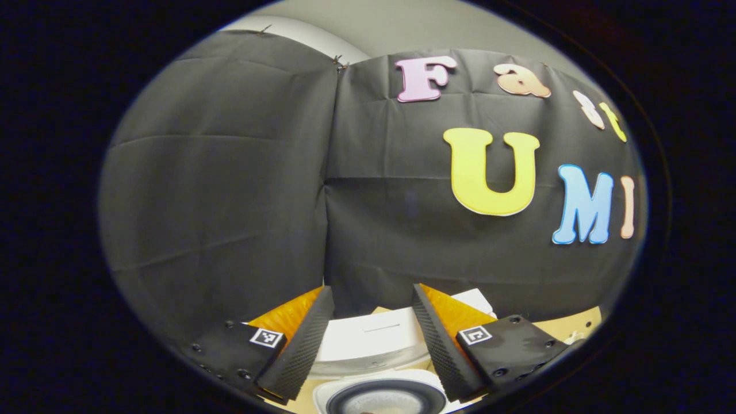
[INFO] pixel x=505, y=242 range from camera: 44.5 cm
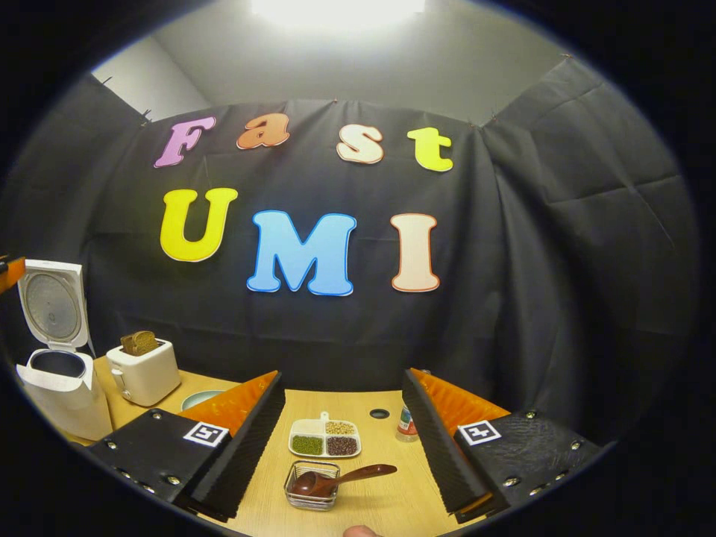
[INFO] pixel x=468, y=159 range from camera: 89.1 cm
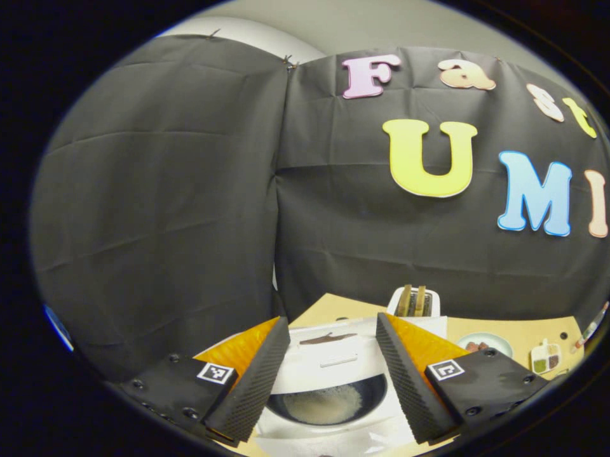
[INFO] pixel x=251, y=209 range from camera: 86.3 cm
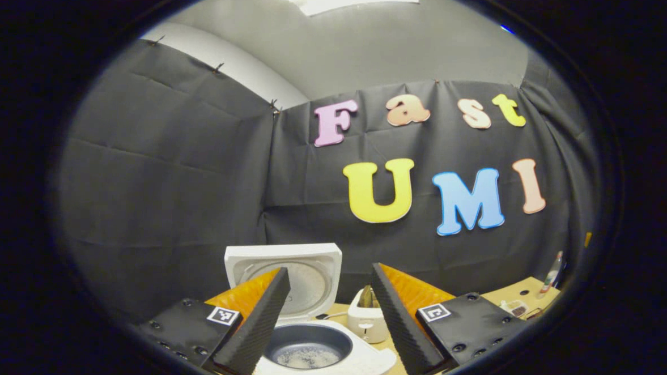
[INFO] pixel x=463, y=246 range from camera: 57.9 cm
